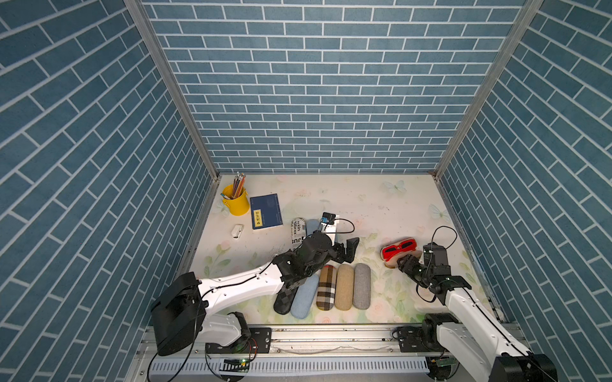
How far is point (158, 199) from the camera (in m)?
0.827
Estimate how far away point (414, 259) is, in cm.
79.3
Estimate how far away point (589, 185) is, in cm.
57.6
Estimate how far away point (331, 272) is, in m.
0.869
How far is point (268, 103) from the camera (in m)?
0.961
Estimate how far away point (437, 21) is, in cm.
75.3
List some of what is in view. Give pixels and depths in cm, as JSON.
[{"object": "beige case purple glasses", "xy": [345, 290], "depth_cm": 82.0}, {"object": "grey case tortoise sunglasses", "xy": [362, 272], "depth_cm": 86.8}, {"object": "dark blue book", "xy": [266, 211], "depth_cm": 107.5}, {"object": "yellow pencil cup", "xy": [238, 205], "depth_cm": 100.4}, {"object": "coloured pencils bundle", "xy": [238, 182], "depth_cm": 98.2}]
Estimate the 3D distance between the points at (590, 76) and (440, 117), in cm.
46.2
